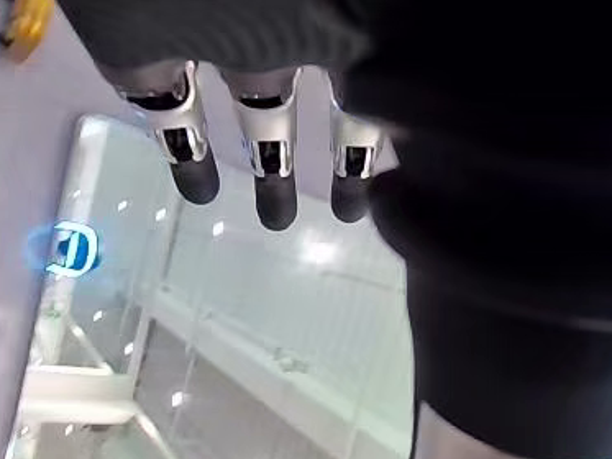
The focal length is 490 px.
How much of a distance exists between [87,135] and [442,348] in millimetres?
428

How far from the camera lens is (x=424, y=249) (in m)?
0.07

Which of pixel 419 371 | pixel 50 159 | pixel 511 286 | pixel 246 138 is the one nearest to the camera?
pixel 511 286

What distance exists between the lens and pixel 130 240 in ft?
1.57

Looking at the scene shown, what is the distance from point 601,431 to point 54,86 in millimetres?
454

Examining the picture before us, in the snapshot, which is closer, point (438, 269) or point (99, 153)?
point (438, 269)

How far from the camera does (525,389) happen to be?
0.219 feet

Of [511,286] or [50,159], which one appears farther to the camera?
[50,159]

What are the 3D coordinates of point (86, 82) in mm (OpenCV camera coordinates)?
(-179, -119, 436)

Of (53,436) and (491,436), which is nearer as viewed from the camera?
(491,436)

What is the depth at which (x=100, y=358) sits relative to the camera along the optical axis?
0.48 meters

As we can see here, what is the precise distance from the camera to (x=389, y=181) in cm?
7.3

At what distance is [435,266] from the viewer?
6.6cm

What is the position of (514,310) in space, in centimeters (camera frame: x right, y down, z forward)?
(2.6, 1.0, 6.1)

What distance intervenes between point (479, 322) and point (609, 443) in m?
0.03

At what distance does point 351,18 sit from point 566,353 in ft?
0.18

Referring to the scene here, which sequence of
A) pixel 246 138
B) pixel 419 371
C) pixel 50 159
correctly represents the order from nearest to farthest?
pixel 419 371 → pixel 246 138 → pixel 50 159

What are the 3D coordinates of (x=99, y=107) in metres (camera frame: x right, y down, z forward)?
(-0.173, -0.101, 0.444)

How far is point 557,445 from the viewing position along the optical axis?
7.0cm

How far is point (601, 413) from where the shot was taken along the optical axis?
67mm

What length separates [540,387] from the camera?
0.07 m

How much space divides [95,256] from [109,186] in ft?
0.21

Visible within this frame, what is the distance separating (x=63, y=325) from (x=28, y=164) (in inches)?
5.58
